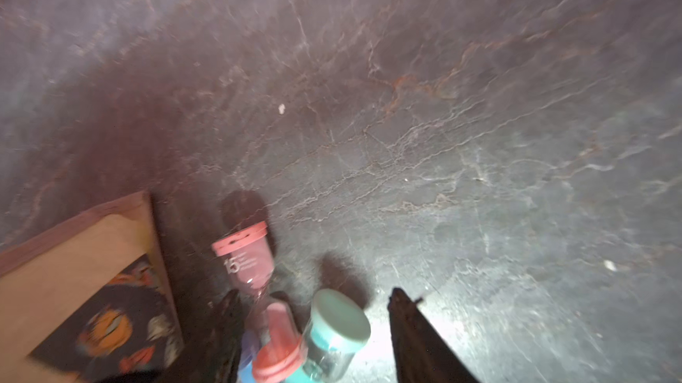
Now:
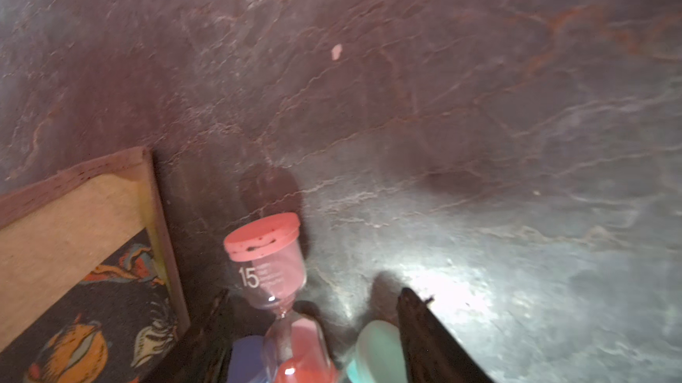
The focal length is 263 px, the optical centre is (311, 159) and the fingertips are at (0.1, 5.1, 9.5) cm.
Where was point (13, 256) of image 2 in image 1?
[59, 267]
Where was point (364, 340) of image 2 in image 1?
[317, 299]
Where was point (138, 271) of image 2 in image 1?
[145, 280]
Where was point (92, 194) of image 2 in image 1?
[107, 228]
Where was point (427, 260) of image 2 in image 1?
[354, 237]
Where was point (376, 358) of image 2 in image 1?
[326, 310]
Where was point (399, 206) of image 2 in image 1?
[332, 203]
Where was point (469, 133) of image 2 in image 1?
[364, 149]
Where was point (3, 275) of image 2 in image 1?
[54, 278]
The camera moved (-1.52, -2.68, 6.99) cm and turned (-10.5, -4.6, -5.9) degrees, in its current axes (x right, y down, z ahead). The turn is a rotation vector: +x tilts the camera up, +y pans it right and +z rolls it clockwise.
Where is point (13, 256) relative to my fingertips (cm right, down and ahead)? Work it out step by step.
In image 1: (59, 267)
Lens distortion: small
Without the rotation = (59, 267) rotated by (10.5, 4.6, 5.9) degrees = (100, 187)
Disparity in x = 100 − 13 = 87 px
Pixels from centre = 100 − 311 = -211 px
Depth = (focal length × move right − pixels from centre × move ahead) ÷ disparity = (263 × (-1.52) − (-211) × 6.99) ÷ 87 = (-399.76 − (-1474.89)) ÷ 87 = 1075.13 ÷ 87 = 12.4 cm
Right of the camera ≈ -14.2 cm
Down from the camera ≈ 4.3 cm
Offset = (right, down, depth) − fingertips = (-14.2, 4.3, 12.4) − (0.1, 5.1, 9.5) = (-14.3, -0.8, 2.9) cm
Is that point where the fingertips would close? no
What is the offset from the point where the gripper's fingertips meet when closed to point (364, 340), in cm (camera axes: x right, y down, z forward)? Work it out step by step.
In image 1: (317, 299)
Lens distortion: small
Without the rotation = (317, 299) rotated by (10.5, 4.6, 5.9) degrees = (326, 243)
Disparity in y = 243 − 340 = -97 px
Pixels from centre = 243 − 159 = 84 px
Depth = (focal length × move down − pixels from centre × move ahead) ÷ disparity = (263 × (-2.68) − 84 × 6.99) ÷ (-97) = (-704.84 − 587.16) ÷ (-97) = -1292 ÷ (-97) = 13.3 cm
Right of the camera ≈ 2.7 cm
Down from the camera ≈ 8.6 cm
Offset = (right, down, depth) − fingertips = (2.7, 8.6, 13.3) − (0.1, 5.1, 9.5) = (2.6, 3.5, 3.8) cm
Is that point where the fingertips would close? no
